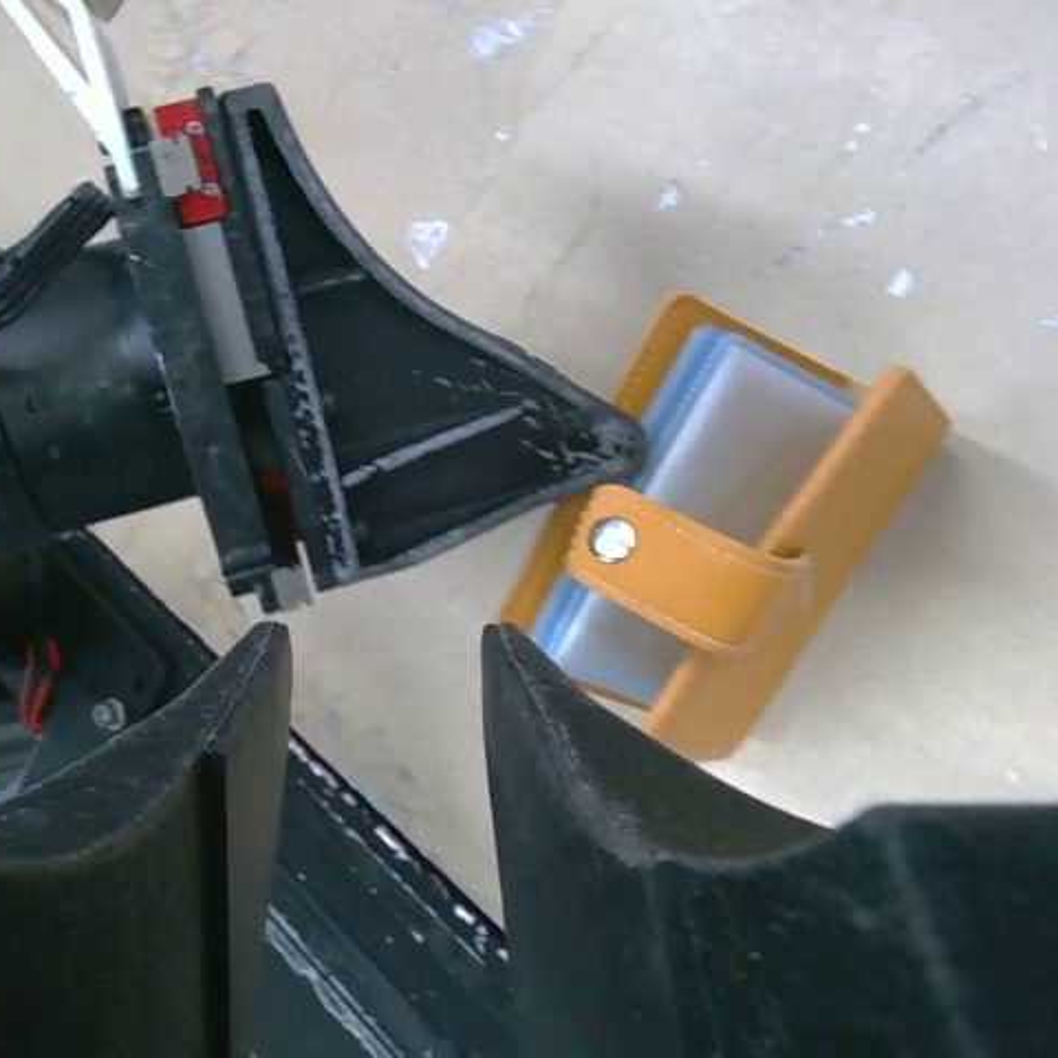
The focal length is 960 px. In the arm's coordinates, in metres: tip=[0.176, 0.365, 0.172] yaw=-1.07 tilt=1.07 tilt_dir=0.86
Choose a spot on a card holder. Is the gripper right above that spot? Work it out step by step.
Card holder: at (691, 567)
Spot straight below the gripper: (611, 627)
Offset right in the image ≈ 0.025 m
Offset up in the image ≈ 0.014 m
Image right, in the arm's axes = (cos(yaw), sin(yaw)) = (cos(-1.07), sin(-1.07)) = (0.480, -0.877)
Image up, in the arm's axes = (-sin(yaw), cos(yaw)) = (0.877, 0.480)
Move = offset right × image right + offset up × image up = 0.025 × (0.480, -0.877) + 0.014 × (0.877, 0.480) = (0.024, -0.015) m
Goal = tip + move = (0.176, 0.365) + (0.024, -0.015) = (0.200, 0.350) m
Distance to move = √(0.024² + (-0.015)²) = 0.028 m
Lined up (within 0.02 m)? 0.028 ≥ 0.02, so no
